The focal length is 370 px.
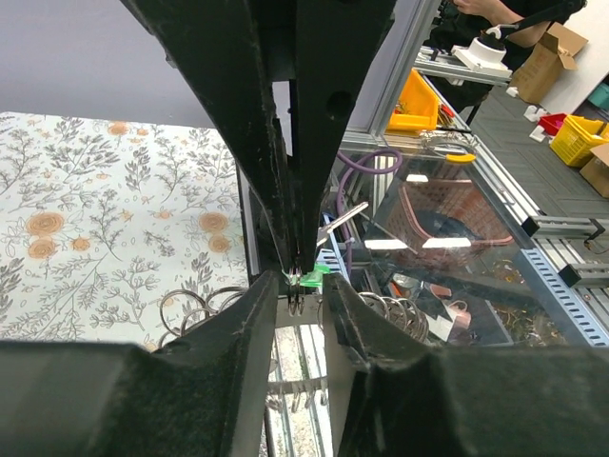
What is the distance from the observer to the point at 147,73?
62.5cm

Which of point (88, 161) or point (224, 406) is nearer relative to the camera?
point (224, 406)

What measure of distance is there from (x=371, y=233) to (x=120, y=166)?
1.291 feet

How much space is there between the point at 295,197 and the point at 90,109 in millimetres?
673

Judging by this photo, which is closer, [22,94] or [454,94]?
[22,94]

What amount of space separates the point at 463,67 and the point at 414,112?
0.493 metres

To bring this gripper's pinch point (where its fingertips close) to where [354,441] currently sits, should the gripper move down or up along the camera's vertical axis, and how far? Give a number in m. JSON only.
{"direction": "down", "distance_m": 0.017}

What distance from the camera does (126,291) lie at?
414 mm

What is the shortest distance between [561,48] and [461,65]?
3562 millimetres

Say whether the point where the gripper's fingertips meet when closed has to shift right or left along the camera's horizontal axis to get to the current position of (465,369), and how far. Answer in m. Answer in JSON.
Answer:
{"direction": "right", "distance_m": 0.018}

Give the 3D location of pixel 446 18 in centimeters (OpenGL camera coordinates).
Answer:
(51.5, 79.1, -134.7)

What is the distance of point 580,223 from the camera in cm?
69.8

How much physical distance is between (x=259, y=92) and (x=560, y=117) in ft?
14.282

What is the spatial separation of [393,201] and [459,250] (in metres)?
0.137

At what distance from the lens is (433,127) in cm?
82.9

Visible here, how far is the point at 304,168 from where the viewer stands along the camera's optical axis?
4.41 inches

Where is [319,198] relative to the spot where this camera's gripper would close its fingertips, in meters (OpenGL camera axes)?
(0.008, 0.030, 0.027)

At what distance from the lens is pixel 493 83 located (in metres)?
1.241

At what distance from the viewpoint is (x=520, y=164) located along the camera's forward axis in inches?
115.00

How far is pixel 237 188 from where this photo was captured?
57.5 cm

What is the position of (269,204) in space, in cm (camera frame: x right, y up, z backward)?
(-1.2, 1.0, -12.2)

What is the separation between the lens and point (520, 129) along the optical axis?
340.9 centimetres

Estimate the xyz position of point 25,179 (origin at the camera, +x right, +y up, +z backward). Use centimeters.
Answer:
(-37.8, 7.2, -49.0)

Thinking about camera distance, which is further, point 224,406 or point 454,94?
point 454,94

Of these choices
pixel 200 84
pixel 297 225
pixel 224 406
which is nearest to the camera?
pixel 224 406

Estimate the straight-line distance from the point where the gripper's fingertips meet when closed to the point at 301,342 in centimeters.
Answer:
29.1

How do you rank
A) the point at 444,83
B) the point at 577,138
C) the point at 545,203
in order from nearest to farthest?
the point at 444,83 → the point at 545,203 → the point at 577,138
